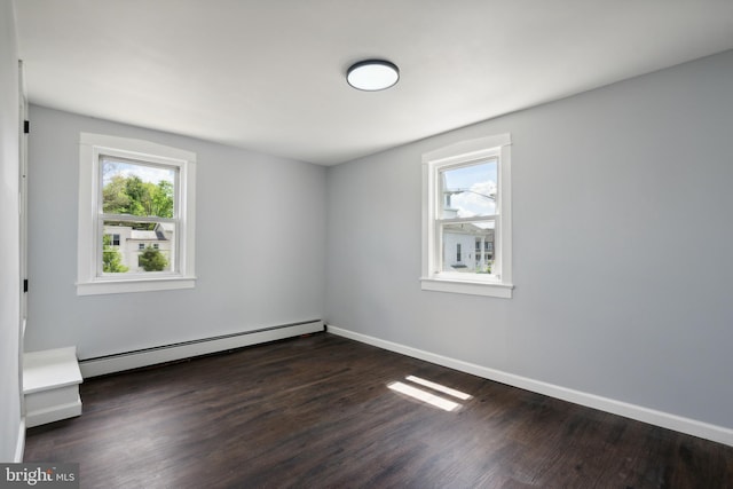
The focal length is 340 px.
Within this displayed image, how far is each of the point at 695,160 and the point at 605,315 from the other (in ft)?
4.25

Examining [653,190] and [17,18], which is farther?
[653,190]

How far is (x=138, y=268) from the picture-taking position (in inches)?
154

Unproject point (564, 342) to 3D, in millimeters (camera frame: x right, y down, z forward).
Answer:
(1744, 870, 3031)

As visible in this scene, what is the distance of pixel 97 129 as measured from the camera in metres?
3.55

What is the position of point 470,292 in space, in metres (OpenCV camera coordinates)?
(1.12, 0.52, 3.70)

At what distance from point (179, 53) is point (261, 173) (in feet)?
8.16

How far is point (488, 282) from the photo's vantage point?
3592 mm

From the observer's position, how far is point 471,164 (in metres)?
3.87

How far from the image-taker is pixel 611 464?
2137 mm

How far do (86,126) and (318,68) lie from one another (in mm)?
2651

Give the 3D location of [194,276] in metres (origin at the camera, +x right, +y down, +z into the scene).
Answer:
(-2.11, 0.39, 4.20)

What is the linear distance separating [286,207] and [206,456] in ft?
11.5

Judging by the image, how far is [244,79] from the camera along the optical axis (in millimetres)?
2758

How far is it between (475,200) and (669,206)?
1.65 m

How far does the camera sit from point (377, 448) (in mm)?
2307

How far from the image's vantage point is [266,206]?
4.89 meters

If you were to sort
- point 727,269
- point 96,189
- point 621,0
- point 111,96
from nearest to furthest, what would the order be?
point 621,0 < point 727,269 < point 111,96 < point 96,189

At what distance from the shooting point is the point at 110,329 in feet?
11.9

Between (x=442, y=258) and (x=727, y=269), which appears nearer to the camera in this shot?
(x=727, y=269)

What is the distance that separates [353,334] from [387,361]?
1075 mm

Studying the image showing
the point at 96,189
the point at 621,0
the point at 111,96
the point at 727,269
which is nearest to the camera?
the point at 621,0
